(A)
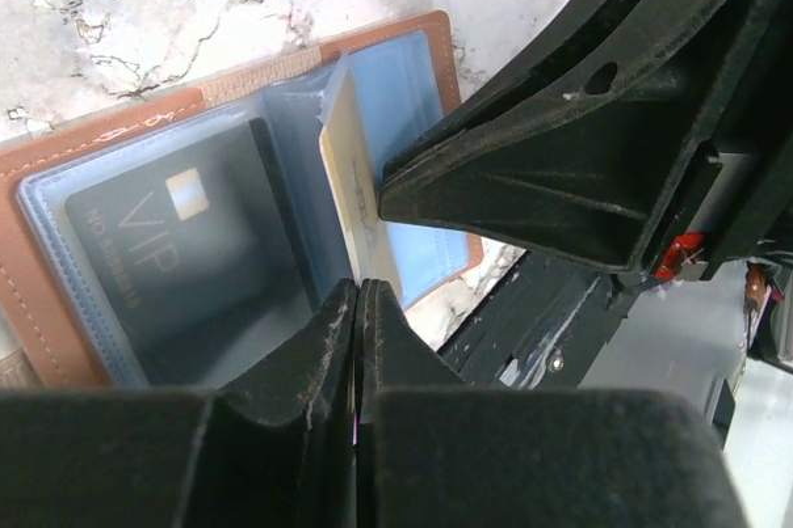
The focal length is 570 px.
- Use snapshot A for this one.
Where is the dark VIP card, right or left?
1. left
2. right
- 1
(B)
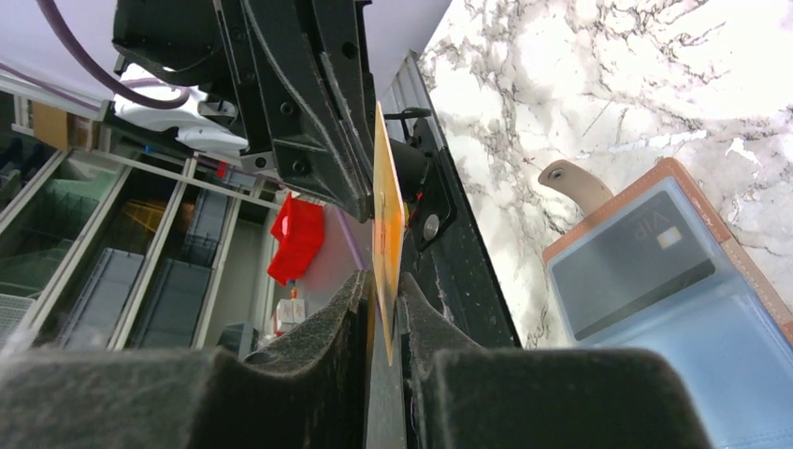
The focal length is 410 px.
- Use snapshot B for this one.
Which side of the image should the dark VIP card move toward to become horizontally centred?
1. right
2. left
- 2
